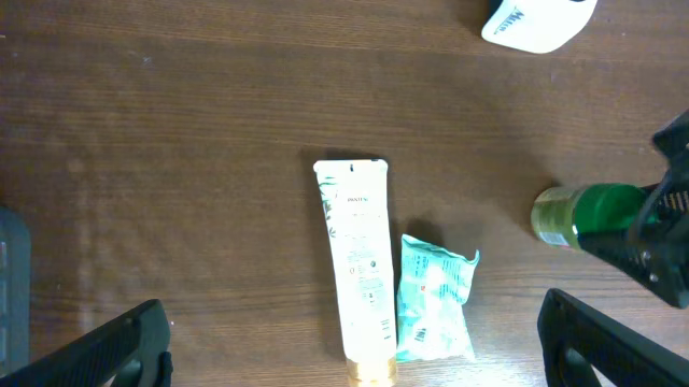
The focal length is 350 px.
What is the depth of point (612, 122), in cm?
40.4
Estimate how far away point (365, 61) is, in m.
0.37
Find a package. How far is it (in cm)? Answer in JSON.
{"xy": [436, 270], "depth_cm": 32.9}
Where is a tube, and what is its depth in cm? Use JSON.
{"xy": [352, 178], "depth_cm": 34.1}
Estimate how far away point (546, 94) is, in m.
0.39
